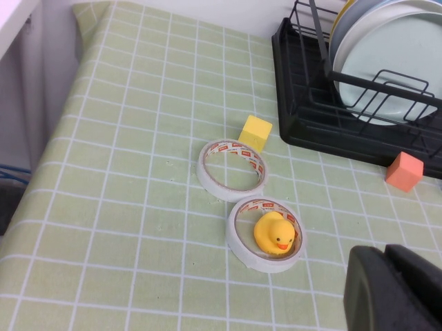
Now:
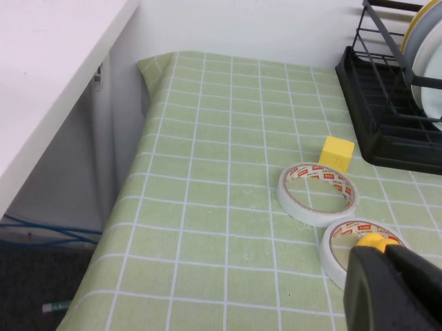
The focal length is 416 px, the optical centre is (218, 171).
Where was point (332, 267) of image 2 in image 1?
[234, 241]
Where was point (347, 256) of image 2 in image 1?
[248, 229]
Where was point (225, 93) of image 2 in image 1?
[160, 55]
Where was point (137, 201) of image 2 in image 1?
[58, 167]
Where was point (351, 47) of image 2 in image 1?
[289, 18]
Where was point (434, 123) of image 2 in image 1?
[348, 108]
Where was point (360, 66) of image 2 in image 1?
[293, 41]
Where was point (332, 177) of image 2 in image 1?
[249, 155]
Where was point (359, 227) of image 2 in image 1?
[264, 205]
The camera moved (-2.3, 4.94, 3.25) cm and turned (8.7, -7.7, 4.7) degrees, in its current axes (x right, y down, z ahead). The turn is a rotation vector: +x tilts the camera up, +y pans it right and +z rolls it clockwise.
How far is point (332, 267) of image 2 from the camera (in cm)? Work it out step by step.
Same point in image 1: (234, 241)
Lens distortion: small
Corrected for the turn = (234, 241) rotated by (-8.7, 7.7, -4.7) degrees = (301, 306)
Disparity in y = 306 - 267 = 39 px
Pixels from centre = 306 - 171 = 135 px
Depth = (focal length * move down - pixels from centre * move ahead) / disparity = (416 * 4.94 - 135 * 3.25) / 39 = (2055.04 - 438.75) / 39 = 1616.29 / 39 = 41.4 cm
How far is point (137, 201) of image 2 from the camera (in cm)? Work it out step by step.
Same point in image 1: (58, 167)
Lens distortion: small
Corrected for the turn = (58, 167) rotated by (-8.7, 7.7, -4.7) degrees = (121, 240)
Disparity in y = 240 - 201 = 39 px
Pixels from centre = 240 - 171 = 69 px
Depth = (focal length * move down - pixels from centre * move ahead) / disparity = (416 * 4.94 - 69 * 3.25) / 39 = (2055.04 - 224.25) / 39 = 1830.79 / 39 = 46.9 cm
